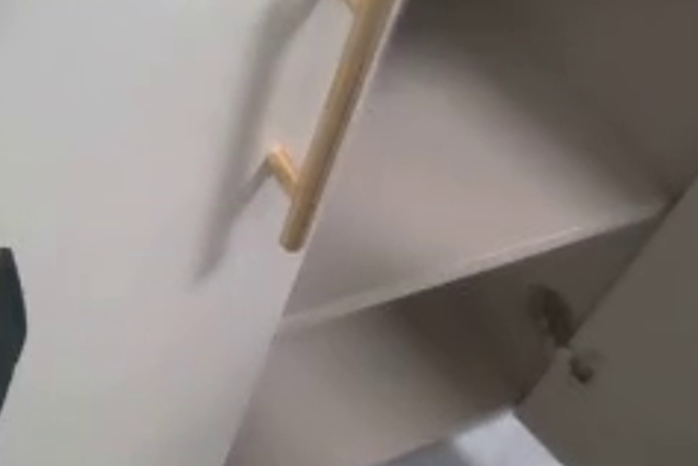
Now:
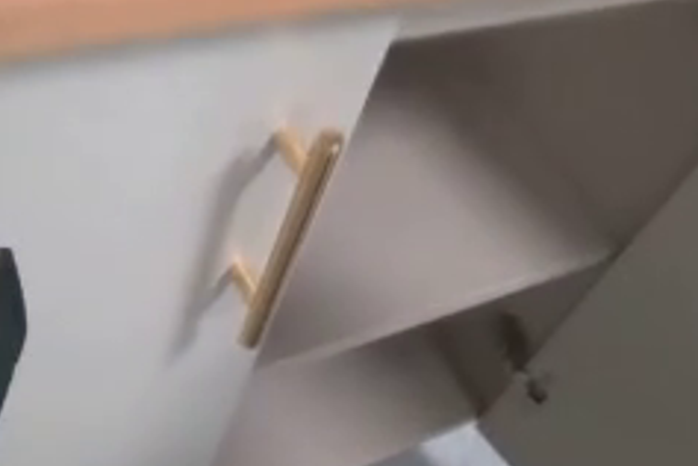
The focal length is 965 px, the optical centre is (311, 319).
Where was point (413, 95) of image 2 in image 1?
[443, 47]
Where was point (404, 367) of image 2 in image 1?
[436, 340]
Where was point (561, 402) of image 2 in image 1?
[607, 384]
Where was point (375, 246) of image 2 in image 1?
[412, 194]
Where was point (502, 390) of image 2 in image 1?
[543, 371]
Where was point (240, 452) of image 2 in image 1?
[264, 440]
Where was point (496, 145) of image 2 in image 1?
[534, 97]
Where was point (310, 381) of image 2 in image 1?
[338, 365]
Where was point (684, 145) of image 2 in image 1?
out of view
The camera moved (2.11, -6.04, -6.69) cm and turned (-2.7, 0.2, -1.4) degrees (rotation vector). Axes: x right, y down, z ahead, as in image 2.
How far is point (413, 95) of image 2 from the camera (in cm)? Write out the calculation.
In image 1: (443, 47)
Lens distortion: small
With the camera's turn undone = (443, 47) rotated by (2.7, -0.2, 1.4) degrees = (449, 1)
Shift in y = 1 − 95 = -94 px
Pixels from centre = 1 − 319 = -318 px
Depth = (focal length × move down − pixels from centre × move ahead) ÷ shift = (965 × (-6.04) − (-318) × (-6.69)) ÷ (-94) = (-5828.6 − 2127.42) ÷ (-94) = -7956.02 ÷ (-94) = 84.6 cm
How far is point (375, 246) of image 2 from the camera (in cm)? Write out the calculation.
In image 1: (412, 194)
Lens distortion: small
With the camera's turn undone = (412, 194) rotated by (2.7, -0.2, 1.4) degrees = (413, 150)
Shift in y = 150 − 246 = -96 px
Pixels from centre = 150 − 319 = -169 px
Depth = (focal length × move down − pixels from centre × move ahead) ÷ shift = (965 × (-6.04) − (-169) × (-6.69)) ÷ (-96) = (-5828.6 − 1130.61) ÷ (-96) = -6959.21 ÷ (-96) = 72.5 cm
